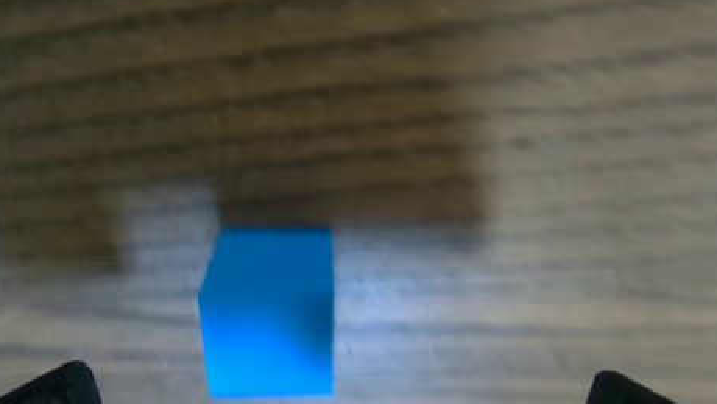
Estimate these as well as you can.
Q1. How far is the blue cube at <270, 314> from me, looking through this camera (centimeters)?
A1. approximately 10.0 centimeters

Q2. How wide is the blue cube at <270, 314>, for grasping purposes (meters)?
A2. approximately 0.026 meters

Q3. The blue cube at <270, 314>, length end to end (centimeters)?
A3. approximately 3.7 centimeters

